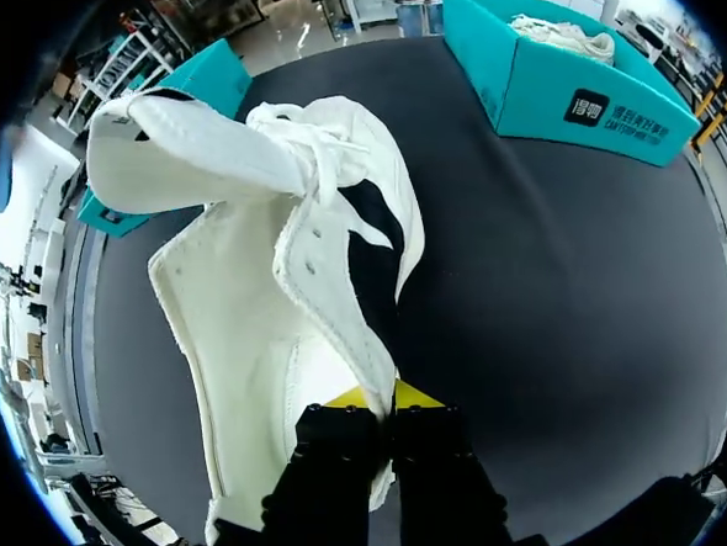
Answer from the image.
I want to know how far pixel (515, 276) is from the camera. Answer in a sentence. From the viewpoint of this photo, pixel (515, 276) is 0.210 m away.
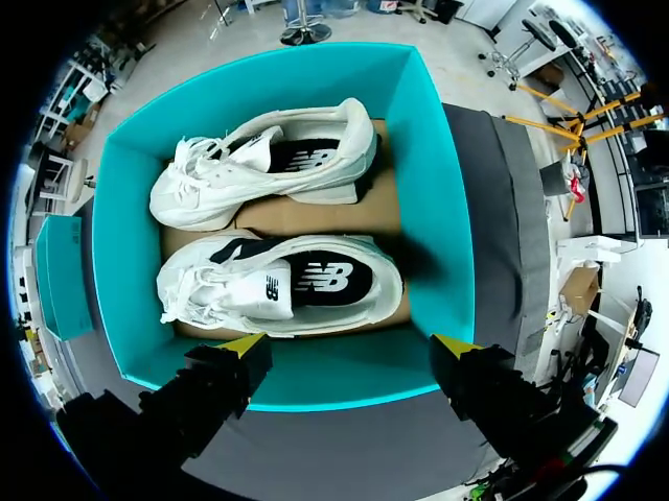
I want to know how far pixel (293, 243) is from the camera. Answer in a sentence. From the viewpoint of this photo, pixel (293, 243) is 0.171 m away.
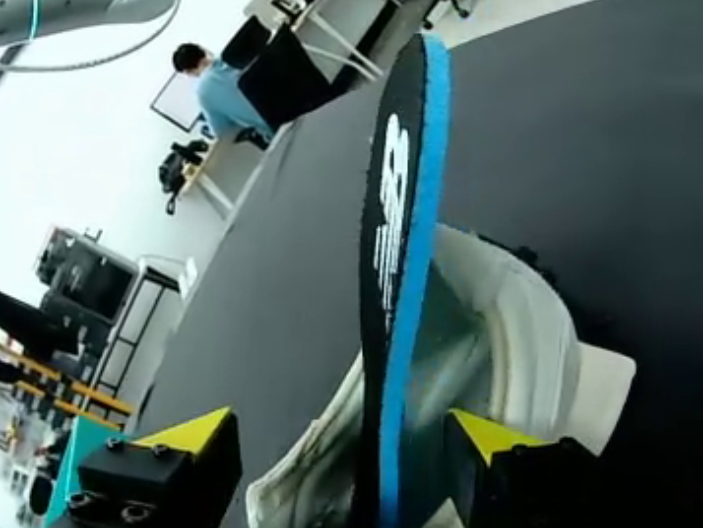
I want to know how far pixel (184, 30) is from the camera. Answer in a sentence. From the viewpoint of this photo, pixel (184, 30) is 2.593 m away.
